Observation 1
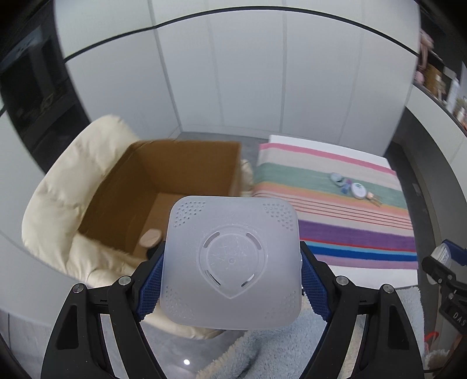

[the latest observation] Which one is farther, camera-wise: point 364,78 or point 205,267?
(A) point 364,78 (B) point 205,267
(A) point 364,78
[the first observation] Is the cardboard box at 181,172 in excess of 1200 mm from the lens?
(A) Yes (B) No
(B) No
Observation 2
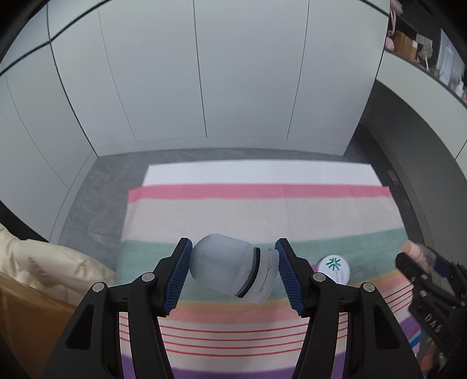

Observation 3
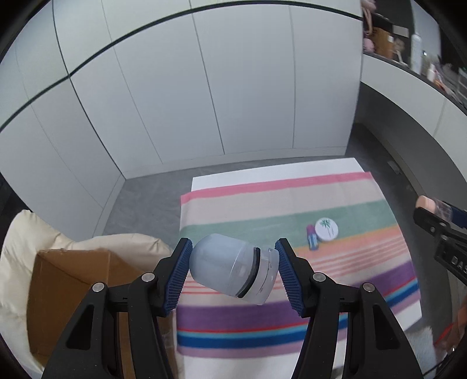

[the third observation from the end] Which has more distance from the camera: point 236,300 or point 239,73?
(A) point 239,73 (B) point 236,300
(A) point 239,73
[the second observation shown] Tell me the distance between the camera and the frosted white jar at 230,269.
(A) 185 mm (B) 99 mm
(B) 99 mm
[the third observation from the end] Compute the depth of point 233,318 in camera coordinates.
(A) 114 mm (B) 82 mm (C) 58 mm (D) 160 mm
(B) 82 mm
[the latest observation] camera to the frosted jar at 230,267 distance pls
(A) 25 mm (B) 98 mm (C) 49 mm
(B) 98 mm
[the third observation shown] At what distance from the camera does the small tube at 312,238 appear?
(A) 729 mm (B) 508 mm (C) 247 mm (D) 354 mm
(D) 354 mm
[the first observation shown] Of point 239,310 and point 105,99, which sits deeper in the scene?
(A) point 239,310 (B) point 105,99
(B) point 105,99
